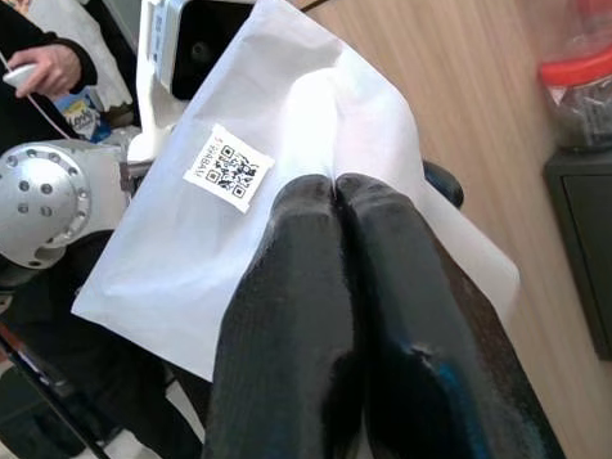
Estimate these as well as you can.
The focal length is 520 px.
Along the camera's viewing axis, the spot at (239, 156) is 11.6 cm out.
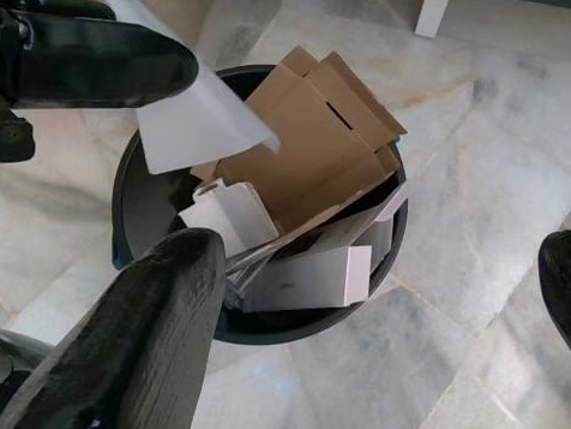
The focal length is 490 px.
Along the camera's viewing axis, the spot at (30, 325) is 74.3 cm out.
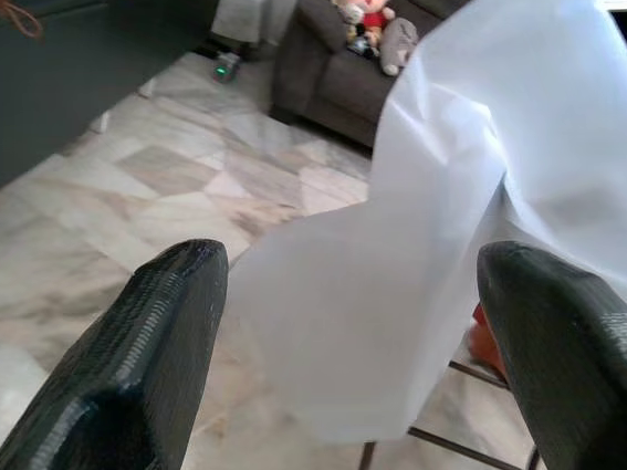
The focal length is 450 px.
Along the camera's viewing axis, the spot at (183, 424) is 7.2 cm out.
